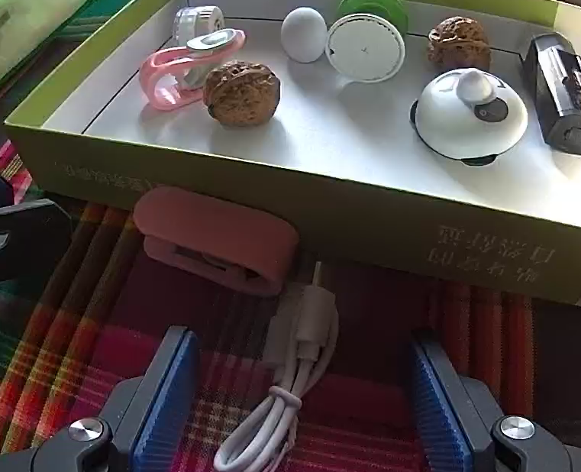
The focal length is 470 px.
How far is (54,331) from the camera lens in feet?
0.452

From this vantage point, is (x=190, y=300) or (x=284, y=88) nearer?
(x=190, y=300)

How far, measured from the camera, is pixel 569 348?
120 mm

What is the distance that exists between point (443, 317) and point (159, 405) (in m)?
0.084

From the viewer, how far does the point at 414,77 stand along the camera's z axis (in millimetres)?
197

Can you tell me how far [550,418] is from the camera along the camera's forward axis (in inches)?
4.27

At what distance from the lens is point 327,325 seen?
120mm

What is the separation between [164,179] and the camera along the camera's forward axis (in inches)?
5.45

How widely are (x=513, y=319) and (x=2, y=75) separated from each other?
0.269 metres

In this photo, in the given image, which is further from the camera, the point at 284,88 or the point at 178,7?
the point at 178,7

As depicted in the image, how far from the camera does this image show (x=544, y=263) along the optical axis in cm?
11.4

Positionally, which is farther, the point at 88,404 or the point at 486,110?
the point at 486,110

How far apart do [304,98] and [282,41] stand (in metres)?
0.036

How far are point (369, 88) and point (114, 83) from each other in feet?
0.388

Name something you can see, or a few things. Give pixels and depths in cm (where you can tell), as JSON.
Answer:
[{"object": "coiled white cable", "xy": [283, 393]}, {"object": "pink case", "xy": [215, 241], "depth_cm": 12.7}]

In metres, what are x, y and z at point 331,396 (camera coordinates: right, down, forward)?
(0.011, 0.043, 0.120)

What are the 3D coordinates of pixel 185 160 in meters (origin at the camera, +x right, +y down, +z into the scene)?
(-0.030, -0.021, 0.128)

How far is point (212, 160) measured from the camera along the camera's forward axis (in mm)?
125
